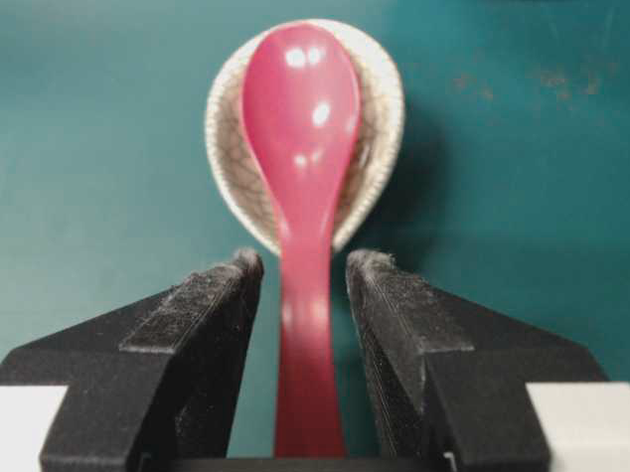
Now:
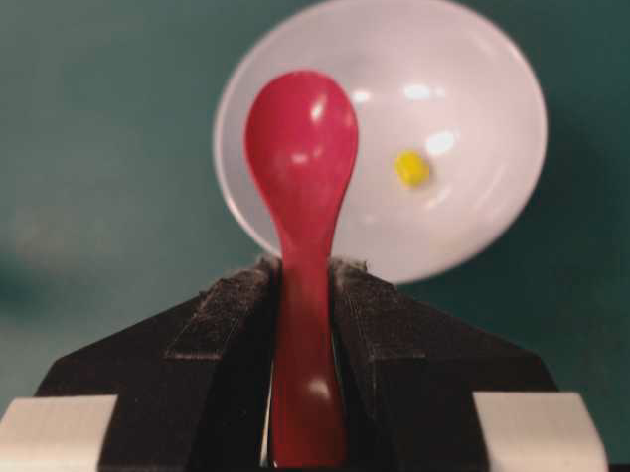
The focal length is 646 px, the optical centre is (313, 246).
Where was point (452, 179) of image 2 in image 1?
out of view
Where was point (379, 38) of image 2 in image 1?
out of view
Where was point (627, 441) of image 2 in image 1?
out of view
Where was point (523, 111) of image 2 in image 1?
out of view
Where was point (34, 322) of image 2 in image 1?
[39, 76]
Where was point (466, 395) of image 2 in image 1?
on the gripper
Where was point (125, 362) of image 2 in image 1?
on the gripper
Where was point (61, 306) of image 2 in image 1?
[79, 59]
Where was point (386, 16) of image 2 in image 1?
out of view
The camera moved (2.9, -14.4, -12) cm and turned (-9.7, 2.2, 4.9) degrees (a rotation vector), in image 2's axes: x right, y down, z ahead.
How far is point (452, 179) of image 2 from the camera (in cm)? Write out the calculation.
Match in image 1: out of view, so can't triangulate
Depth by eye ~ 33.4 cm
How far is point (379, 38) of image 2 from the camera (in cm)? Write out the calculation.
Match in image 1: out of view, so can't triangulate
Depth by eye ~ 33.8 cm
